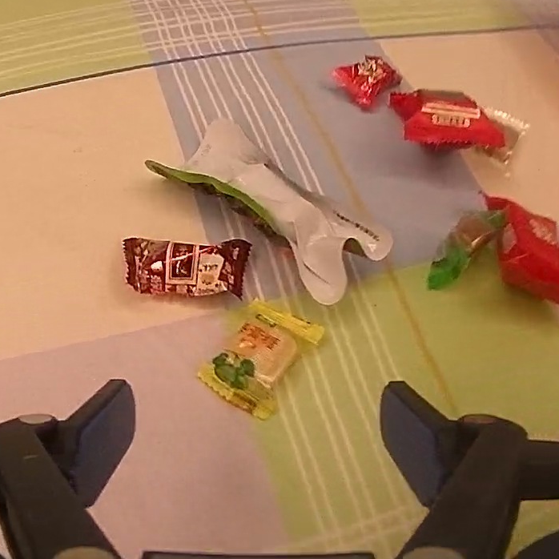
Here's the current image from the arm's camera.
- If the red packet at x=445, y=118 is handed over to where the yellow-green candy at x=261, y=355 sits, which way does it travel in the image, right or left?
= left
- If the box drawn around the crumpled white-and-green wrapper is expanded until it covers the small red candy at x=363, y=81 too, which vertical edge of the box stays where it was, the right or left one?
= left
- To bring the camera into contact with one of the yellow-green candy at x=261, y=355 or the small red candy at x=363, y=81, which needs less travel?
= the yellow-green candy
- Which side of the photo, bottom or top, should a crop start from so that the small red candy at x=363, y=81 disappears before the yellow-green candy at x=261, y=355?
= top
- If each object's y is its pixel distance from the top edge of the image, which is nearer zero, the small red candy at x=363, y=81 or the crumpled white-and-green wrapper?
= the small red candy
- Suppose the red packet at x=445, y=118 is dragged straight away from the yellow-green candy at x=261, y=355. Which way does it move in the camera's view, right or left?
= right
